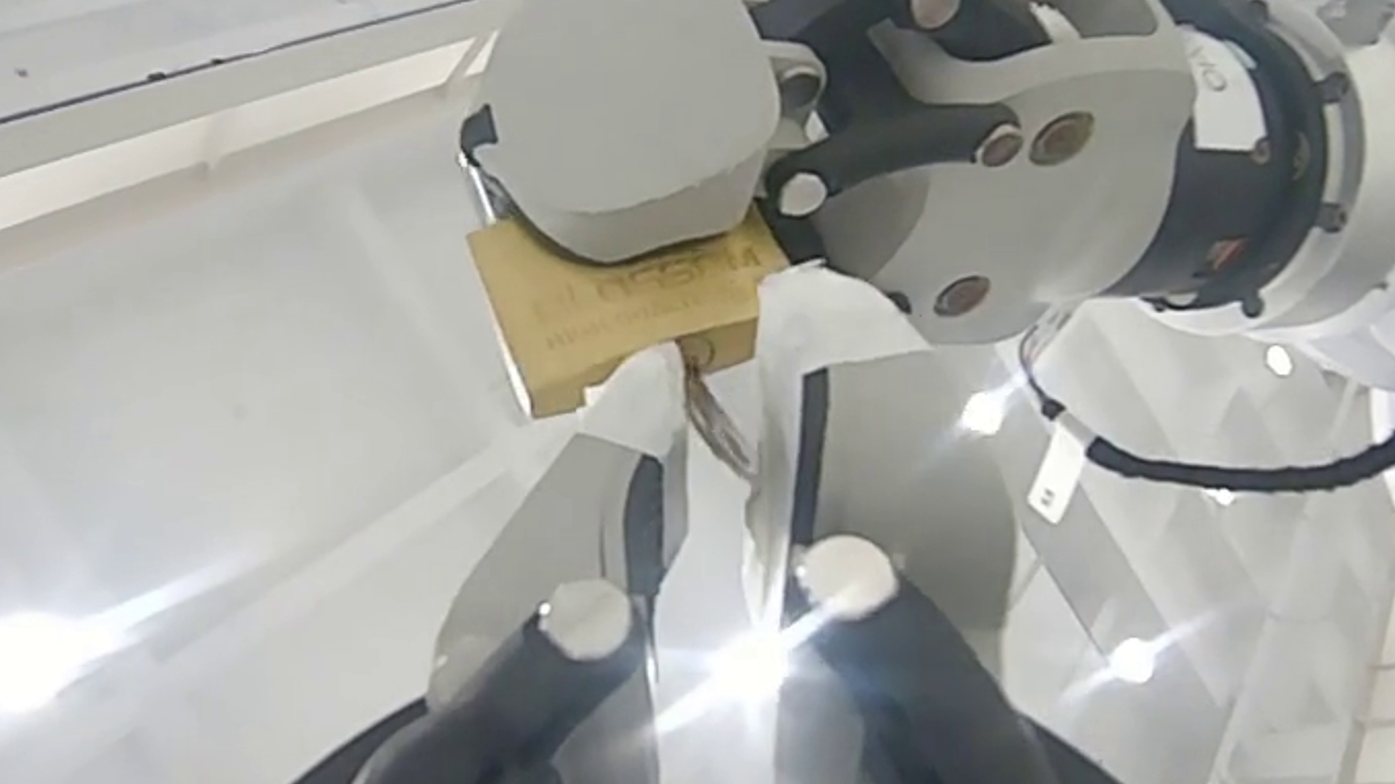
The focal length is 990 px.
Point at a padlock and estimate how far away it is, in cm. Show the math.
Position in the image: (616, 309)
Edge pixels: (495, 325), (776, 244)
Size in the image = sqrt((776 - 495)^2 + (325 - 244)^2) = 292 px
Physical size: about 4.3 cm
Distance = focal length * physical size / size in the image = 990 * 4.3 / 292 = 14.6 cm
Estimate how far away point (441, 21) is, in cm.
346.6
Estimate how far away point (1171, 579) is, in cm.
458.3
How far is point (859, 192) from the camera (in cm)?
16.2
